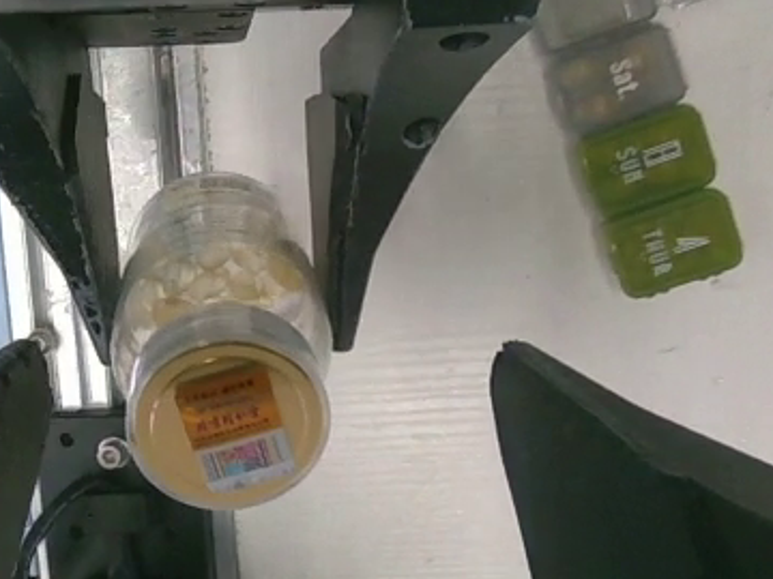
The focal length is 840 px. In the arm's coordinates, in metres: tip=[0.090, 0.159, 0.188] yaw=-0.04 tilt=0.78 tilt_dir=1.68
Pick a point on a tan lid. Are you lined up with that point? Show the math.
Tan lid: at (226, 414)
Going straight down, the gripper lands at: (281, 344)
Error right in the image ~ -0.009 m
Error up in the image ~ -0.014 m
Image right, in the arm's axes = (cos(yaw), sin(yaw)) = (cos(-0.04), sin(-0.04)) = (0.999, -0.040)
Image up, in the arm's axes = (-sin(yaw), cos(yaw)) = (0.040, 0.999)
Move = error right * image right + error up * image up = -0.009 * (0.999, -0.040) + (-0.014) * (0.040, 0.999) = (-0.010, -0.014) m
New position = tip + move = (0.090, 0.159) + (-0.010, -0.014) = (0.080, 0.145) m
Length of the move = sqrt((-0.010)**2 + (-0.014)**2) = 0.017 m
Lined up (within 0.02 m)? 0.017 < 0.02, so yes
